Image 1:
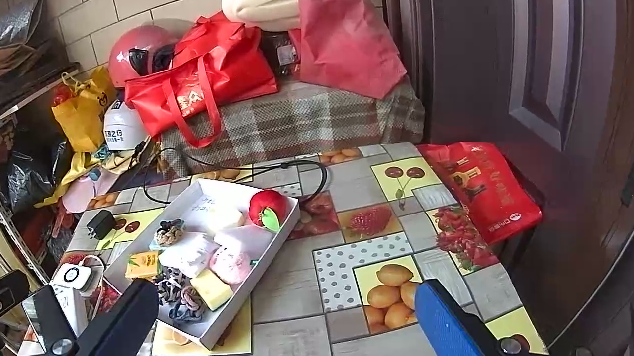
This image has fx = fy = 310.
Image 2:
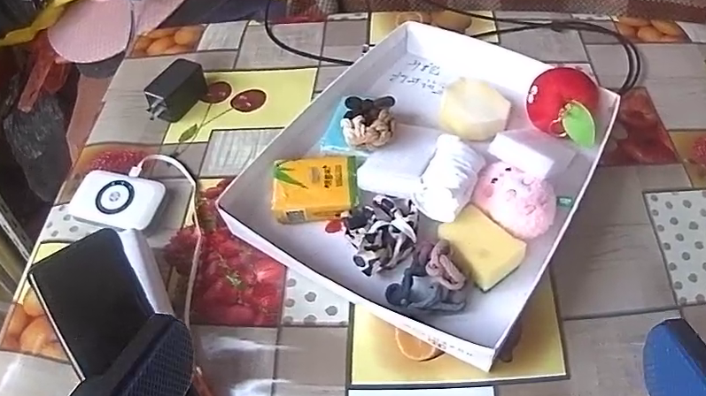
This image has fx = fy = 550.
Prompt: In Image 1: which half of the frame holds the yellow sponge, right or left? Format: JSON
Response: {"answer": "left"}

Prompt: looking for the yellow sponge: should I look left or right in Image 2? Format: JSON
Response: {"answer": "right"}

